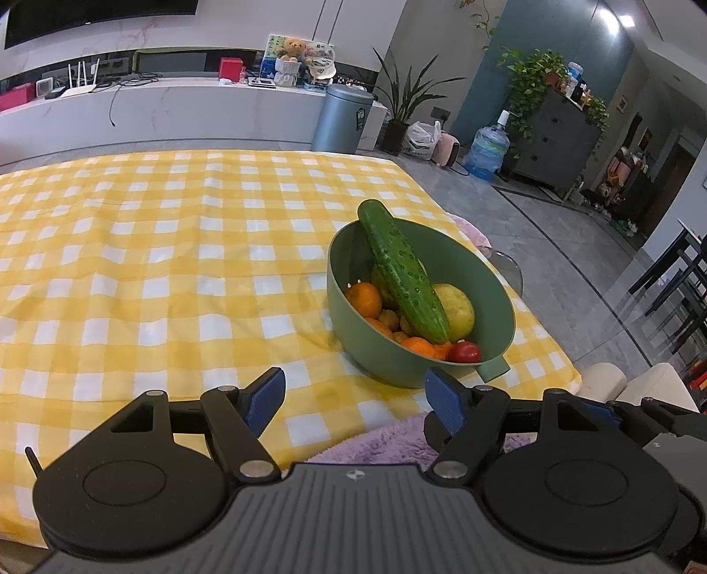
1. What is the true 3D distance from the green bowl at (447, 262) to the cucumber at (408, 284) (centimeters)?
11.0 centimeters.
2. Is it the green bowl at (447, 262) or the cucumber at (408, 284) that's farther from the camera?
The green bowl.
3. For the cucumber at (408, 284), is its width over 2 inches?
No.
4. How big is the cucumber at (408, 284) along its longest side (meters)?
0.157 meters.
